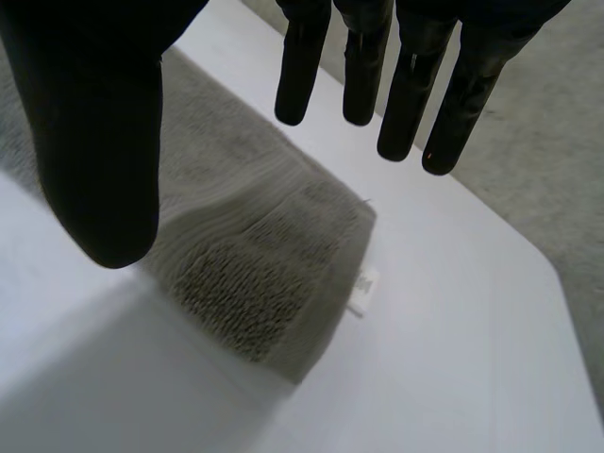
Between the spot at pixel (255, 98) and the spot at pixel (541, 244), the object deeper in the scene is the spot at pixel (541, 244).
The spot at pixel (541, 244) and the spot at pixel (255, 98) are 50.5 centimetres apart.
Straight-line distance, the spot at pixel (433, 91) to the spot at pixel (531, 71): 13.2 centimetres.
Measured from the camera, the spot at pixel (531, 71) is 51.5 centimetres away.
The Euclidean distance from the spot at pixel (488, 224) to the spot at pixel (276, 60) measures 38.8 centimetres.
